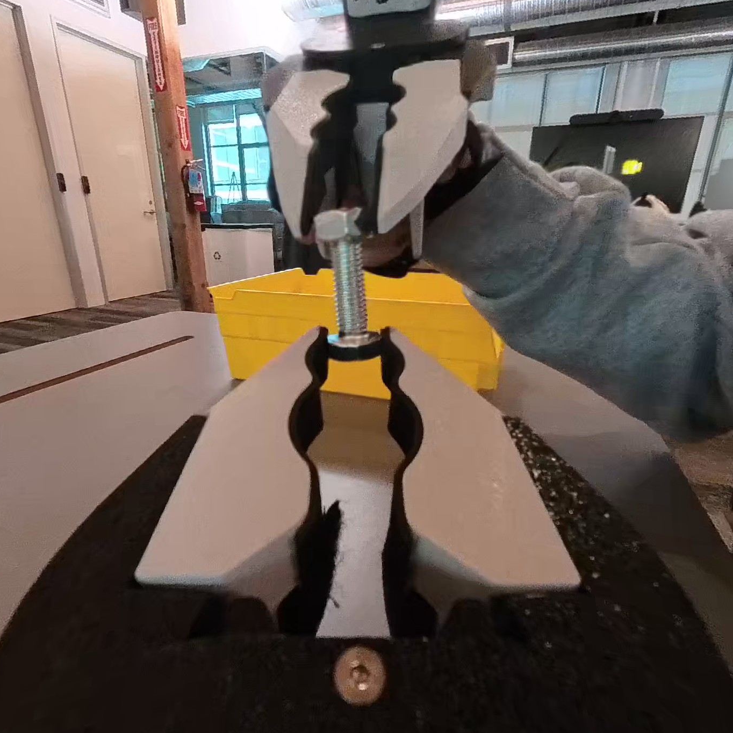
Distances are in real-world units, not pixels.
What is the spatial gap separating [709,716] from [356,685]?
0.041 metres

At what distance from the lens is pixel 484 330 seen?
368 mm

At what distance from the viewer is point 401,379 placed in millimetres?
107

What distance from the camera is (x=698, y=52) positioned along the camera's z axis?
516.7cm

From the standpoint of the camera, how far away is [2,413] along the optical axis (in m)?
0.385

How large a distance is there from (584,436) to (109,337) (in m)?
0.646

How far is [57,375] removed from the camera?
48.4 centimetres

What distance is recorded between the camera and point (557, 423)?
38.7 cm

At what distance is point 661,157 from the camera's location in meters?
4.737

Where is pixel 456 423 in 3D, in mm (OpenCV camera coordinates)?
(19, 12, 93)

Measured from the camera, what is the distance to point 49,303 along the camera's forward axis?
12.655 ft

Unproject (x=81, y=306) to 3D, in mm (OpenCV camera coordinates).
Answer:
(-2771, -586, 4139)

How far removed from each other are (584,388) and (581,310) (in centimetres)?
22.2

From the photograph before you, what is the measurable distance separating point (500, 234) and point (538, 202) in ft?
0.089

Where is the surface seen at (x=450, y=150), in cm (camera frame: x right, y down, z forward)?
(2.7, -7.0, 14.2)

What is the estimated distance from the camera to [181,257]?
361.6cm
